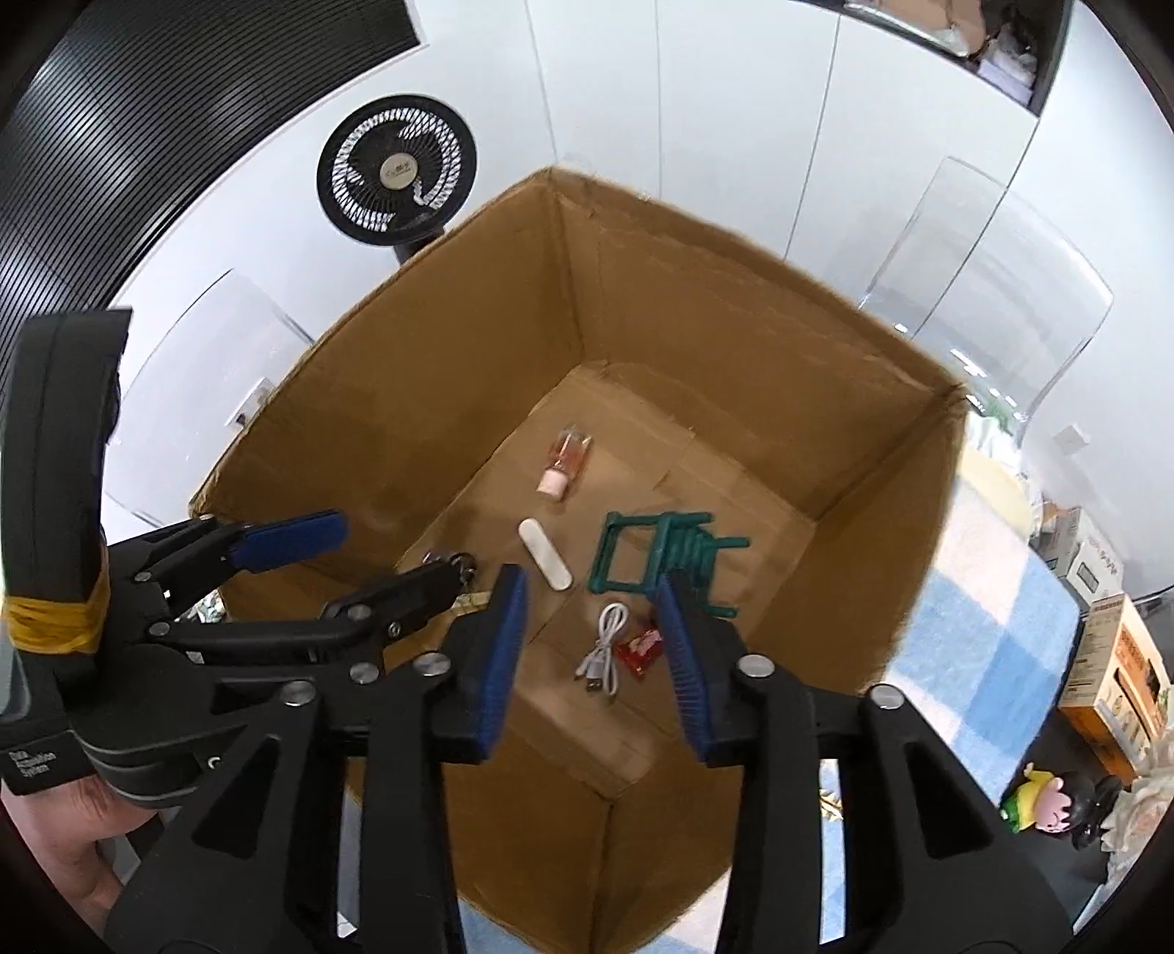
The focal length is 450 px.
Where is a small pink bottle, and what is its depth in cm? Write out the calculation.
Location: (569, 452)
Edges: (547, 495), (580, 430)
Apparent size = sqrt((580 - 547)^2 + (495 - 430)^2) = 73 px
Actual size ≈ 6.1 cm
Depth = focal length * actual size / apparent size = 450 * 6.1 / 73 = 37.6 cm
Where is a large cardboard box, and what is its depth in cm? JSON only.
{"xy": [727, 389], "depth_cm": 31.6}
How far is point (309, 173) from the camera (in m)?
0.745
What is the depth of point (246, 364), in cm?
81.6
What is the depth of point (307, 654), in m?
0.091
